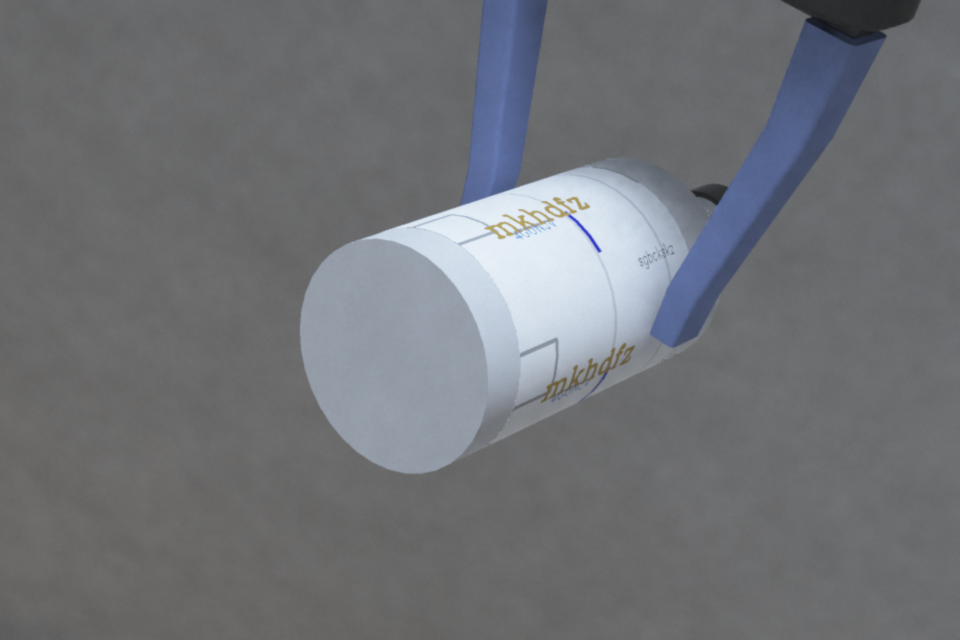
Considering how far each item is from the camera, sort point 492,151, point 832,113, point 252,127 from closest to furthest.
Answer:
1. point 832,113
2. point 492,151
3. point 252,127

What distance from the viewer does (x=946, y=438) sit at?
1.017 meters

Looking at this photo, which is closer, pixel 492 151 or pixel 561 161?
pixel 492 151

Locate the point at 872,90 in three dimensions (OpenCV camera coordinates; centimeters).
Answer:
(16.7, -9.7, 86.1)

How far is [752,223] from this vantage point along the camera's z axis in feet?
1.926

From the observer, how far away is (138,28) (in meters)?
1.032

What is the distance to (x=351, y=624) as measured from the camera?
1.446 m

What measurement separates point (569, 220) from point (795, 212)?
0.356 metres

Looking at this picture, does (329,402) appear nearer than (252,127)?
Yes

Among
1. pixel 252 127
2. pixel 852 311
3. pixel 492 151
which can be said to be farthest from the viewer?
pixel 252 127

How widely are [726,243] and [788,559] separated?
59.4 cm

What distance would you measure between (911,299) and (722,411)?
15.7 cm

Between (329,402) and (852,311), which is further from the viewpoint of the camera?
(852,311)

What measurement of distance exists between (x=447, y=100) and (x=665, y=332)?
0.385 m

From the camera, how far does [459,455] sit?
56.7 cm

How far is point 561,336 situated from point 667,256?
61 millimetres

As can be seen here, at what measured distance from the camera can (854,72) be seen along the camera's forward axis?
1.846ft

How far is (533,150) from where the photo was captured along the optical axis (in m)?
0.979

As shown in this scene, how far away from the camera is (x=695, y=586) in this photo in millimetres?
1219

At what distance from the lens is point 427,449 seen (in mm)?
574

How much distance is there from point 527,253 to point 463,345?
39mm

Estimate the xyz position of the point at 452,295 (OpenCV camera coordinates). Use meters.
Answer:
(-0.008, -0.007, 0.554)

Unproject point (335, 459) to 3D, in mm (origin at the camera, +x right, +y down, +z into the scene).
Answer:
(-91, 88, 1279)
